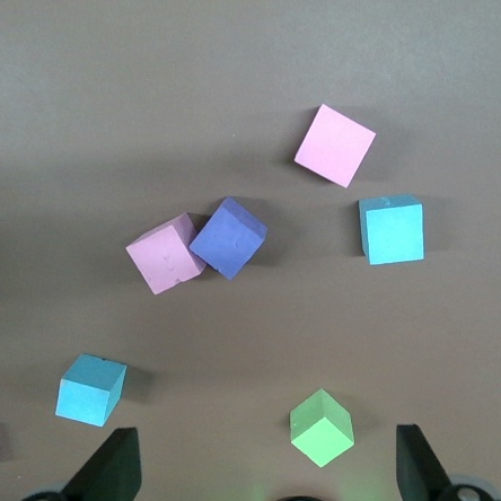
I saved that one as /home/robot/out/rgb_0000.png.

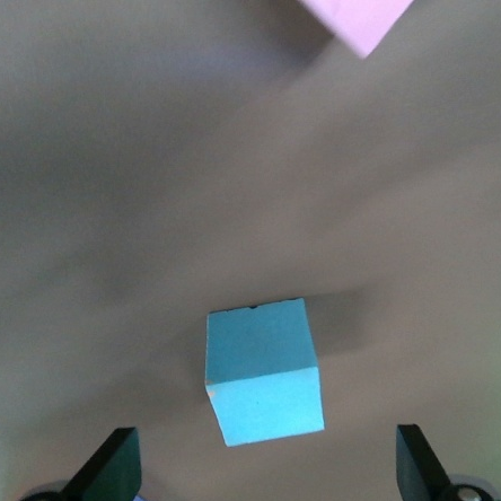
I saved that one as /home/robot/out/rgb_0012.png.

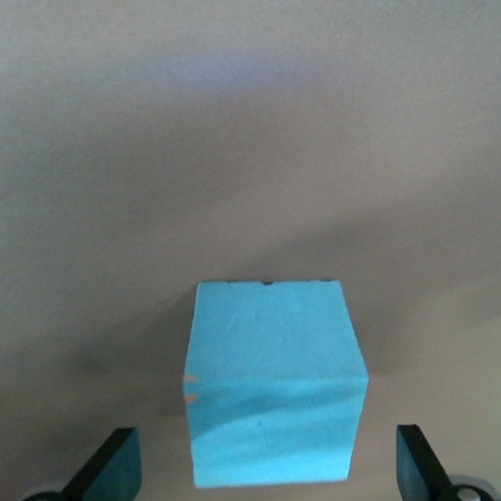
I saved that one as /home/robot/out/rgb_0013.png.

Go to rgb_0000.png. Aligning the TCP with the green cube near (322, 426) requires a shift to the right.
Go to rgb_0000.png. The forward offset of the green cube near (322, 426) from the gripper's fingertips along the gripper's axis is 0.371 m.
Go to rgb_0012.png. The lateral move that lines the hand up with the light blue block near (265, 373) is 0.006 m left.
